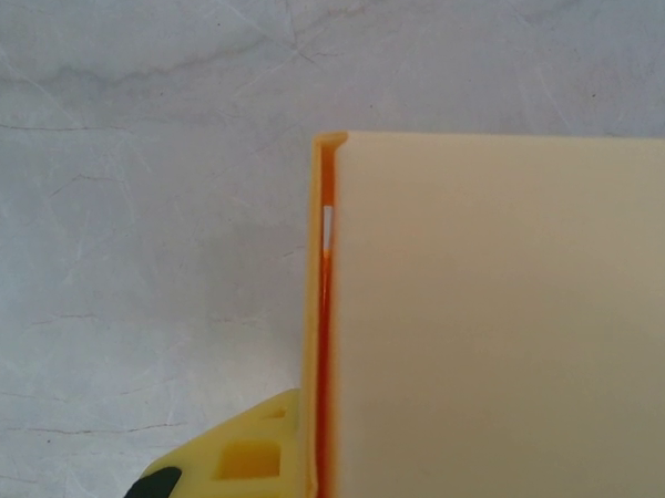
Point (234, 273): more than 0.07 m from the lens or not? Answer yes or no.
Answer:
yes
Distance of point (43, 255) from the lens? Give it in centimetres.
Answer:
12.6 cm
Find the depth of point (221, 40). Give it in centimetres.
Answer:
13.7 cm
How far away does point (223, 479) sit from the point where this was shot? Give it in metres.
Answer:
0.061 m
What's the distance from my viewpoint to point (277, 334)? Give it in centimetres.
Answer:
13.8 cm
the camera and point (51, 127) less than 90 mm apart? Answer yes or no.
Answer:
no
